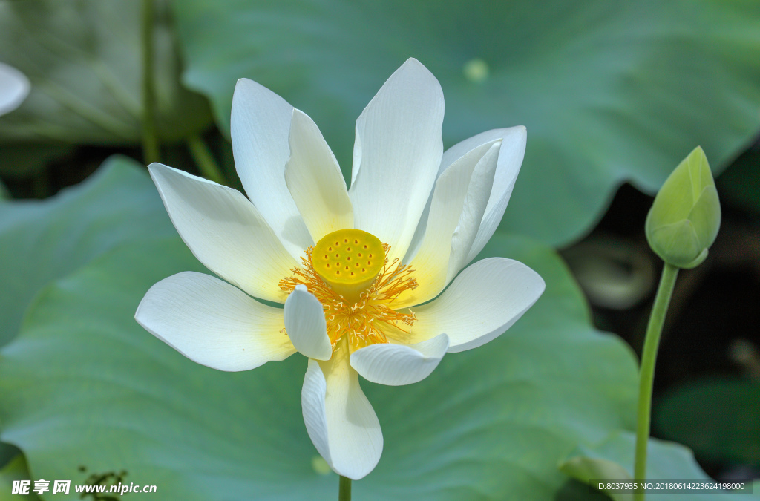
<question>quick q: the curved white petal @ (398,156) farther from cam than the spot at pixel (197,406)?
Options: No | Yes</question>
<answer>No</answer>
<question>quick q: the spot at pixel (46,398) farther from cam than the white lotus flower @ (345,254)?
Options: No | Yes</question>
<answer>Yes</answer>
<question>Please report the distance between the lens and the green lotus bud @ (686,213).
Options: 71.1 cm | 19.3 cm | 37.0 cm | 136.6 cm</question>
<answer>37.0 cm</answer>
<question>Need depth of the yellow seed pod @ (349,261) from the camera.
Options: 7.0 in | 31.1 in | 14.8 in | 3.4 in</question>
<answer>14.8 in</answer>
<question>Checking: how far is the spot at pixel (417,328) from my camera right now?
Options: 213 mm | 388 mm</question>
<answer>388 mm</answer>
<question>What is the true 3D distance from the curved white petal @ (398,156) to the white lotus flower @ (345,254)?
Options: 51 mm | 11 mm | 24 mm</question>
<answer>51 mm</answer>
